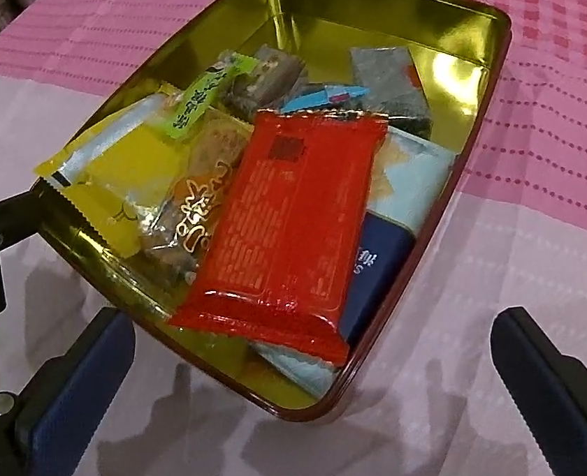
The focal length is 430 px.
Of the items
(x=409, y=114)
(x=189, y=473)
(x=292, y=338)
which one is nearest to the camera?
(x=292, y=338)

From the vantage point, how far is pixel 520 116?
0.219 meters

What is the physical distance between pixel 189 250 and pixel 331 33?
0.626 feet

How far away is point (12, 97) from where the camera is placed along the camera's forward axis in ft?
1.028

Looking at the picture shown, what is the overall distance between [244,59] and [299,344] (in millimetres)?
169

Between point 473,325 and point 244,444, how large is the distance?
0.110 m

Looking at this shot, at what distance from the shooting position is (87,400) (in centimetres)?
8.1

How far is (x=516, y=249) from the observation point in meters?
0.186

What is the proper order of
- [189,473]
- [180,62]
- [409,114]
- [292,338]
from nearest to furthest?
[292,338]
[189,473]
[409,114]
[180,62]

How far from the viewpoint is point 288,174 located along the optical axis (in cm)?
16.6

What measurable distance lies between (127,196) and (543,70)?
0.260 metres

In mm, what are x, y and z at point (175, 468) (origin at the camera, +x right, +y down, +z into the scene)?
(-53, 104, 166)

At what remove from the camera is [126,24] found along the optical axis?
1.081 ft

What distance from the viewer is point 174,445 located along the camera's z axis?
17.1 centimetres

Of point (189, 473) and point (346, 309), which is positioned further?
point (189, 473)

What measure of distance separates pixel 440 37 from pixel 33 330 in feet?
0.988

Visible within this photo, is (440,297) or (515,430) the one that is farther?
(440,297)

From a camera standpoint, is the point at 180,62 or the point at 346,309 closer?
the point at 346,309

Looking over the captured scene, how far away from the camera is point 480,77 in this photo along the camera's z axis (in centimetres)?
23.4

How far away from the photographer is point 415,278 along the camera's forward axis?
188 mm

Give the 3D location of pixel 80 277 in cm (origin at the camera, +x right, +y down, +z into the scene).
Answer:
(-11.9, 2.5, 21.8)

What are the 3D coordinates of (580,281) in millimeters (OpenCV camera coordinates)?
(136, 25, 172)

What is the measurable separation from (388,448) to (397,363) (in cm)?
3.7
